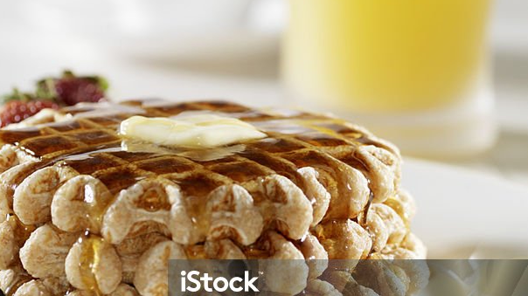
Input: Can you tell how far the white plate at x=154, y=45 is from the camera? Roughly is fine.
Output: The camera is separated from the white plate at x=154, y=45 by 726 mm.
Input: The waffle at x=184, y=204 — depth? Roughly is fine.
Output: The waffle at x=184, y=204 is at a depth of 462 mm.
Input: What is the direct line distance between point x=201, y=10 and the pat of butter at x=190, y=131? Roughly is fine.
Output: Measured point to point, point x=201, y=10 and the pat of butter at x=190, y=131 are 294 mm apart.
Input: Report the depth value at the pat of butter. Roughly is fine.
Output: Relative to the camera, the pat of butter sits at a depth of 484 mm.
Input: Which object lies further away from the lens, point x=165, y=64 or point x=331, y=286?
Output: Measured from the camera, the farther of point x=165, y=64 and point x=331, y=286 is point x=165, y=64.
Input: Would you say point x=301, y=177 is behind point x=201, y=10, depth-wise, from the camera's view?
Output: No
